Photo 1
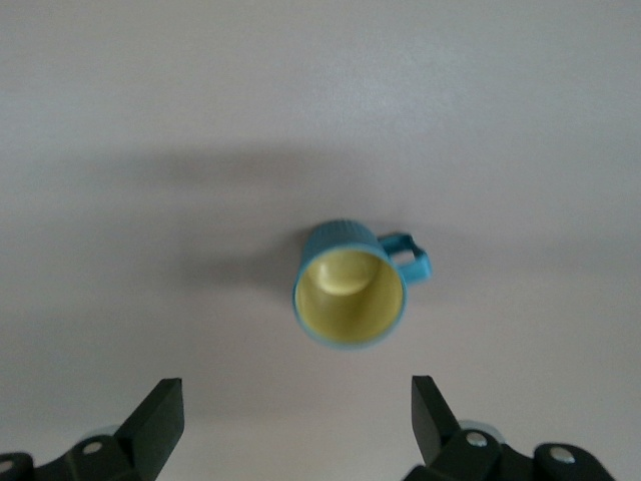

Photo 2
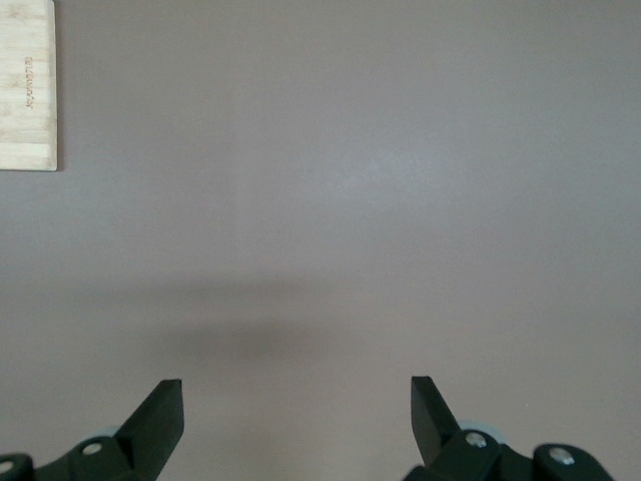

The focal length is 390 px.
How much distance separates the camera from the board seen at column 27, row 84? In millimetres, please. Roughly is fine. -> 540 millimeters.
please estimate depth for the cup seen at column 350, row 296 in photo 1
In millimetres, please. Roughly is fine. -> 370 millimeters.
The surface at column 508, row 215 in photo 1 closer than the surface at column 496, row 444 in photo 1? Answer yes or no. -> No.
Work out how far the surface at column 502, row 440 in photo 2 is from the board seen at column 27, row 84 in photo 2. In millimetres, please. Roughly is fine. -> 866 millimeters.
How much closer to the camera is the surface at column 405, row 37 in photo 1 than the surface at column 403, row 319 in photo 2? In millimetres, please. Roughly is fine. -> 256 millimeters.
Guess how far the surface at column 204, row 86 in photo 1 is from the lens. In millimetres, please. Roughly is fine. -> 327 millimeters.
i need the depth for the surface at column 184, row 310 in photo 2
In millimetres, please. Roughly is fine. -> 573 millimeters.
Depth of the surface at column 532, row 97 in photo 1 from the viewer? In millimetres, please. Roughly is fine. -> 331 millimeters.
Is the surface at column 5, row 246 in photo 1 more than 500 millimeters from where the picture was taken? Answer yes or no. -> No.
